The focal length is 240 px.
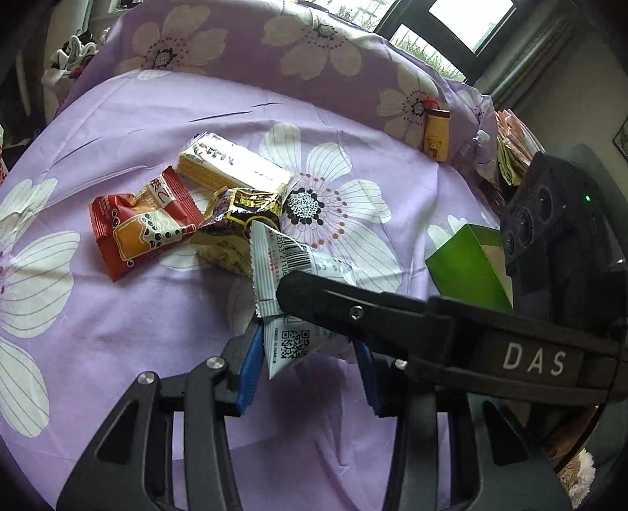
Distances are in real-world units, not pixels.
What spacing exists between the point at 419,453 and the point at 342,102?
54.3cm

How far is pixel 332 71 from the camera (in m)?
0.386

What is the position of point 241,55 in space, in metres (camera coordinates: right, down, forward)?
(-0.137, -0.381, 0.321)

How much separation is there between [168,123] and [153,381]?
252 mm

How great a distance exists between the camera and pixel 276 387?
0.129 m

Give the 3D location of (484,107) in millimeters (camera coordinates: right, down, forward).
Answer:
(525, -461, 496)

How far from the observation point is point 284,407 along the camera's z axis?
4.83 inches

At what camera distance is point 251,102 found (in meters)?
0.295

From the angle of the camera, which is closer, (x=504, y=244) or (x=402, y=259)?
(x=504, y=244)

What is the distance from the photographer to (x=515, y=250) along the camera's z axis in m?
0.106

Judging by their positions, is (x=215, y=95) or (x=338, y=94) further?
(x=338, y=94)

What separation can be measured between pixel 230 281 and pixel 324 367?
0.085 m

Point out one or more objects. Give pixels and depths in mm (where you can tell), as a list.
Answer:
- yellow-and-black packet (239, 219): 122 mm
- red packet (137, 228): 123 mm
- lilac flowered cloth (149, 314): 118 mm
- white snack packet (280, 275)
- green box (466, 267): 210 mm
- pale cracker pack (232, 165): 189 mm

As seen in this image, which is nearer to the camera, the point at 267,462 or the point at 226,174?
the point at 267,462

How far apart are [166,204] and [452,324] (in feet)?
0.585

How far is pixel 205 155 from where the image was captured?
7.12 inches

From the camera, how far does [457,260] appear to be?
22.1 cm

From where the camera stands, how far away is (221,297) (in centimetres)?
14.6
